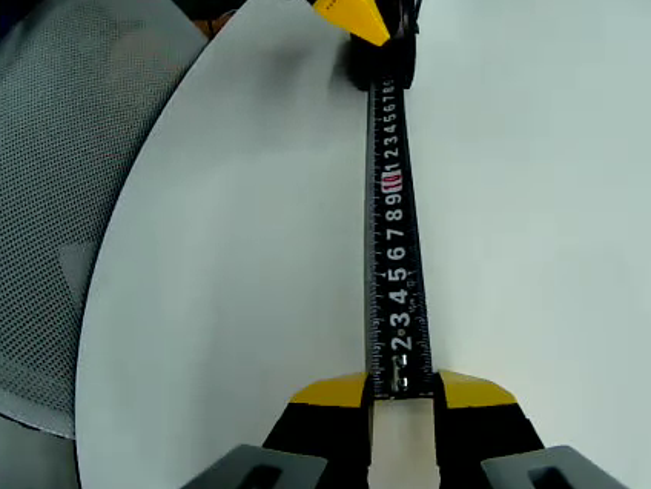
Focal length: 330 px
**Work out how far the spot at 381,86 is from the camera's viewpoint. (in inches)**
7.6 in.

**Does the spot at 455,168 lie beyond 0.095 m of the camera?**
Yep.

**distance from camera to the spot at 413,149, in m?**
0.179 m.

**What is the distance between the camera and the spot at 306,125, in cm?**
21.1 cm.

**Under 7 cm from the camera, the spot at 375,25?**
Nope.

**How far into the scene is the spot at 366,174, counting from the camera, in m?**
0.175 m.

